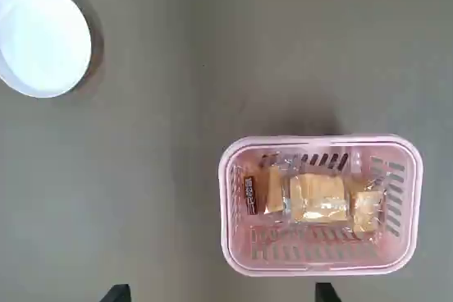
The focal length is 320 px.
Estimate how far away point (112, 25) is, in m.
0.539
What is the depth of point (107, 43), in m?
0.545
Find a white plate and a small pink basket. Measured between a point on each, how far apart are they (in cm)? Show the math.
White plate: pixel (34, 30), depth ≈ 54.1 cm
Small pink basket: pixel (253, 249), depth ≈ 52.3 cm
Gap across the image ≈ 52.8 cm
Depth gap = 54.1 − 52.3 = 1.8 cm
Straight-line distance = √(gap across the image² + depth gap²) = √(52.8² + 1.8²) = 52.8 cm
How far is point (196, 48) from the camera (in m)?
0.541
